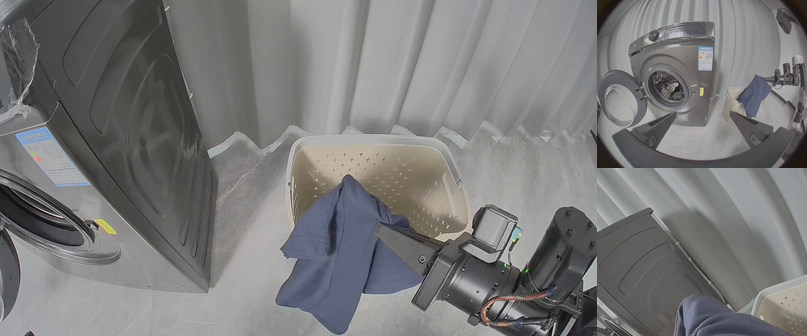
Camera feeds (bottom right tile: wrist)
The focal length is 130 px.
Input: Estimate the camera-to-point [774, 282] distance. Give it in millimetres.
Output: 735 millimeters
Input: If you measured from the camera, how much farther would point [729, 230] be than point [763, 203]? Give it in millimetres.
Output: 114 millimeters
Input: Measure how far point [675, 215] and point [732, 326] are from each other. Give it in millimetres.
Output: 686 millimeters
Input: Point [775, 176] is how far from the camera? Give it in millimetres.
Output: 508 millimeters
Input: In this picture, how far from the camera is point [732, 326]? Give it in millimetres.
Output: 93 millimeters
